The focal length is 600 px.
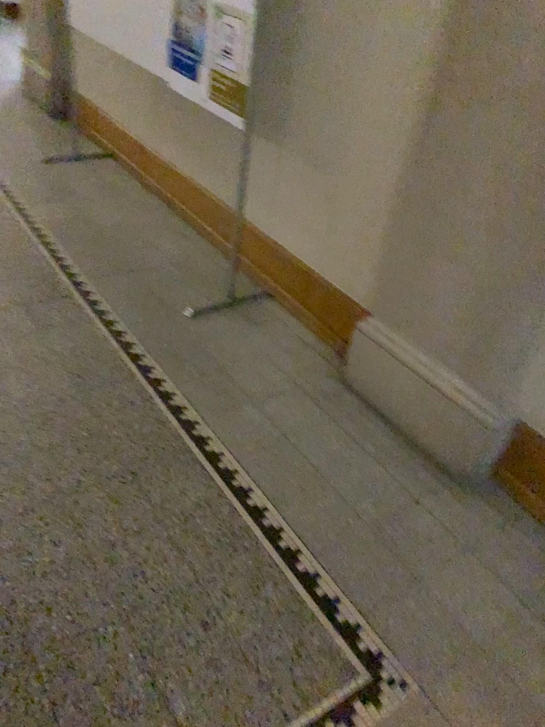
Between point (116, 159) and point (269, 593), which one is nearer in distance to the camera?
point (269, 593)

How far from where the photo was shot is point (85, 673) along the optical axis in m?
1.28

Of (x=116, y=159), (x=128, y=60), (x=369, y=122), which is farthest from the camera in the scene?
(x=116, y=159)

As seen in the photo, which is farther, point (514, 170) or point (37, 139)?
point (37, 139)

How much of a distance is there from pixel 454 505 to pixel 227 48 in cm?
172

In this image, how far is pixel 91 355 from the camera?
215cm

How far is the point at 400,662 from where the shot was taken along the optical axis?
1.39m

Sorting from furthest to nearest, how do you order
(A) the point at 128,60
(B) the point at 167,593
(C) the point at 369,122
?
(A) the point at 128,60
(C) the point at 369,122
(B) the point at 167,593

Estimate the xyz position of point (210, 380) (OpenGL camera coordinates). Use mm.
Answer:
(-218, -88, -2129)

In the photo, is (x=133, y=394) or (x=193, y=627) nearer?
(x=193, y=627)

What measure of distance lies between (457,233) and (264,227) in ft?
3.69

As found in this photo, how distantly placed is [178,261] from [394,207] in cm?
121

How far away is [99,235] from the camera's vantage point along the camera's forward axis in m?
2.89

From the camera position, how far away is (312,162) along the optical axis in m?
2.30

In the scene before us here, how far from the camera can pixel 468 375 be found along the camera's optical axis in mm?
1812

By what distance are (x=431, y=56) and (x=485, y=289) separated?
2.14 feet

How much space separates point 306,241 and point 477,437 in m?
1.05

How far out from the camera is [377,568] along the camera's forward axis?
160 centimetres

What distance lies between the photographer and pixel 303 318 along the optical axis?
99.1 inches

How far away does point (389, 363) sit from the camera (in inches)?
79.1

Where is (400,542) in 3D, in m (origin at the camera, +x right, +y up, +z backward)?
(0.36, -0.52, -1.67)

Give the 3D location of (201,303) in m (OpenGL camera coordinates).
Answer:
(-0.29, 0.22, -2.52)

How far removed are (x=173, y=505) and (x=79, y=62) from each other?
10.8 feet
